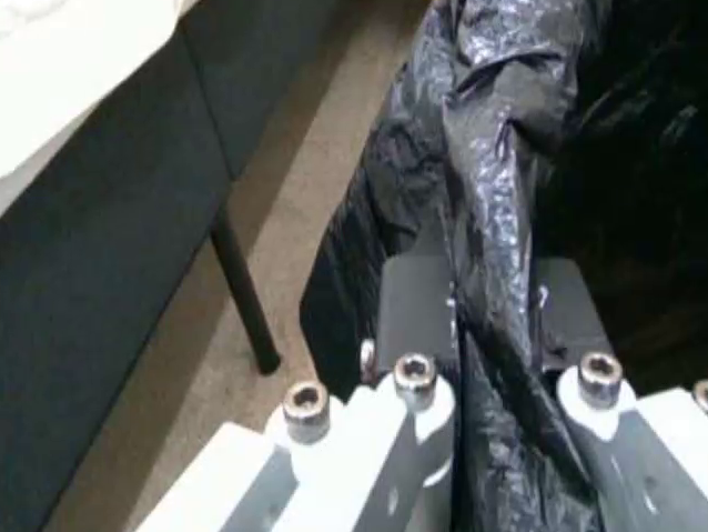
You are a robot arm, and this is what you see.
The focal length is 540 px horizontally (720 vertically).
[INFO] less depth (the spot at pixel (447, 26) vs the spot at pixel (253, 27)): spot at pixel (447, 26)
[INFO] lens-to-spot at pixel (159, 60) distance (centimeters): 42.6
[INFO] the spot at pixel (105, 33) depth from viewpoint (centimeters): 31.4
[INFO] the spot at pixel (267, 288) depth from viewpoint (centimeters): 74.2
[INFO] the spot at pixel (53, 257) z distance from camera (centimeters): 33.9
